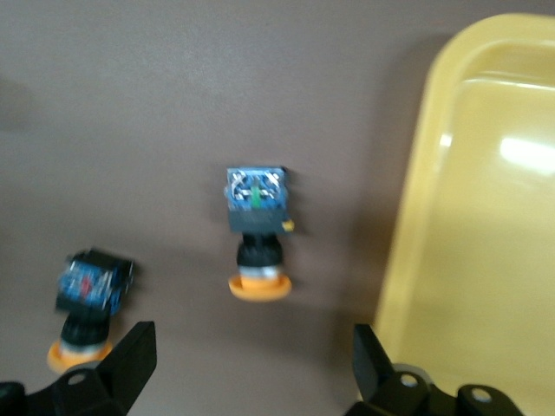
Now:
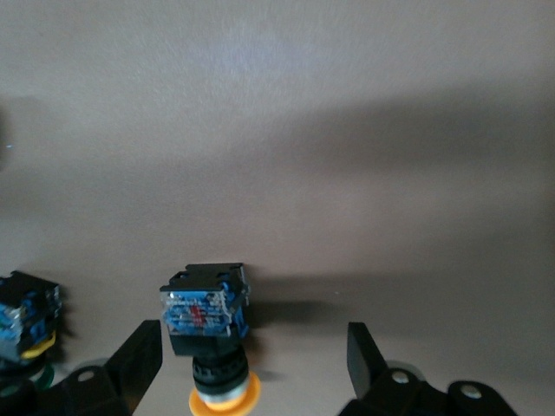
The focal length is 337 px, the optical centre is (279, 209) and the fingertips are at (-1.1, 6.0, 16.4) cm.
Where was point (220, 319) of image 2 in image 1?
[101, 294]
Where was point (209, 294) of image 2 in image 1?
[102, 271]
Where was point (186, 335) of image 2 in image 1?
[71, 299]
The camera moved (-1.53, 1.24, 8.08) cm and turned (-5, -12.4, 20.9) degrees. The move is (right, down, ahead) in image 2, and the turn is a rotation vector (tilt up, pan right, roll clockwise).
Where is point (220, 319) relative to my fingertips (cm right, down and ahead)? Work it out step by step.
In image 1: (101, 294)
Lens distortion: small
Without the rotation = (101, 294) rotated by (5, 12.4, -20.9) degrees = (219, 298)
Parallax in y = 298 − 319 = -21 px
Pixels from centre = 298 − 209 = 89 px
Depth = (focal length × move down − pixels from centre × move ahead) ÷ parallax = (337 × 1.24 − 89 × 8.08) ÷ (-21) = (417.88 − 719.12) ÷ (-21) = -301.24 ÷ (-21) = 14.3 cm
Right of the camera = (x − centre x) × depth ÷ focal length = (220 − 279) × 14.3 ÷ 337 = -2.5 cm
Down from the camera = (y − centre y) × depth ÷ focal length = (319 − 209) × 14.3 ÷ 337 = 4.7 cm
From the fingertips = (right, down, depth) − fingertips = (-2.5, 4.7, 14.3) − (-1.1, 6.0, 16.4) = (-1.4, -1.3, -2.1) cm
If I closed now, would that point be between the fingertips? maybe
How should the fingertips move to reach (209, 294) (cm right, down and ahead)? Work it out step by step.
In image 1: (102, 271)
Lens distortion: small, but the point shifts too little to triangulate reliably
Depth ≈ 14.8 cm
Right of the camera = (x − centre x) × depth ÷ focal length = (209 − 279) × 14.8 ÷ 337 = -3.1 cm
Down from the camera = (y − centre y) × depth ÷ focal length = (294 − 209) × 14.8 ÷ 337 = 3.7 cm
From the fingertips = (right, down, depth) − fingertips = (-3.1, 3.7, 14.8) − (-1.1, 6.0, 16.4) = (-2.0, -2.3, -1.6) cm
If I closed now, would that point be between the fingertips? no
